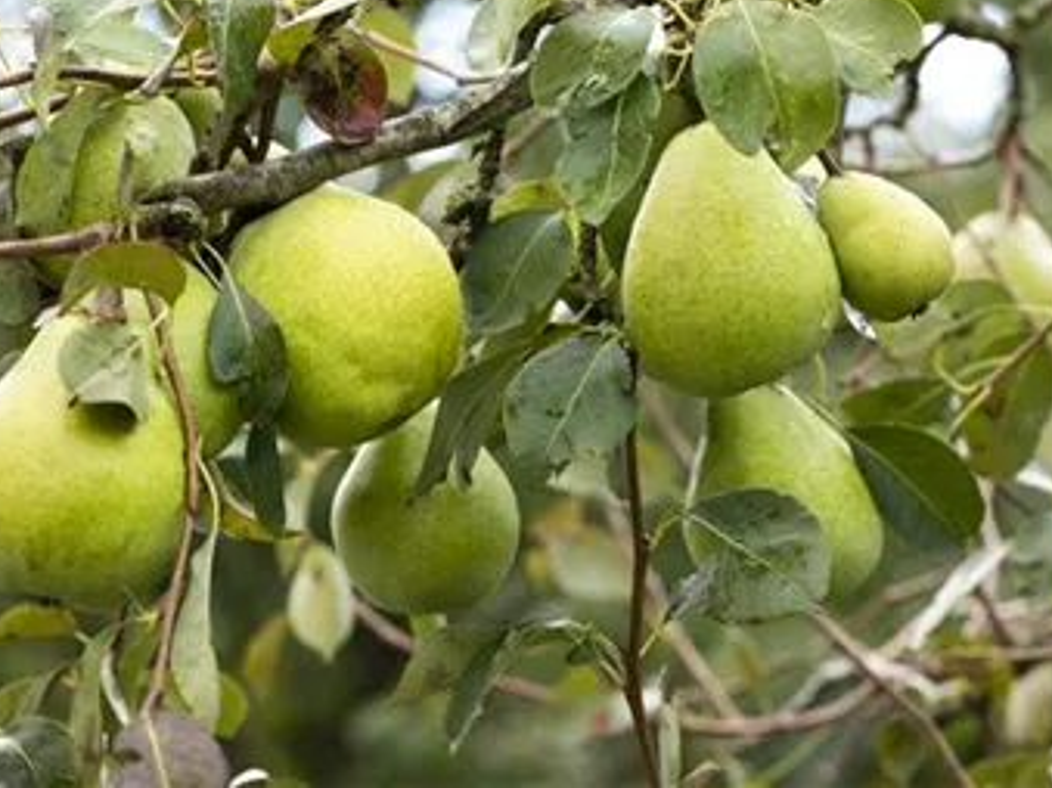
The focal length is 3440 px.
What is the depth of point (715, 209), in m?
0.991
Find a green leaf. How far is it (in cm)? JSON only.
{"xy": [197, 640], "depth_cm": 101.1}
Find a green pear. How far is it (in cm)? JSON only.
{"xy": [63, 488], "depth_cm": 95.4}
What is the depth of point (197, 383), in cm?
98.8
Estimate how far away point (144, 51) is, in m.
1.011
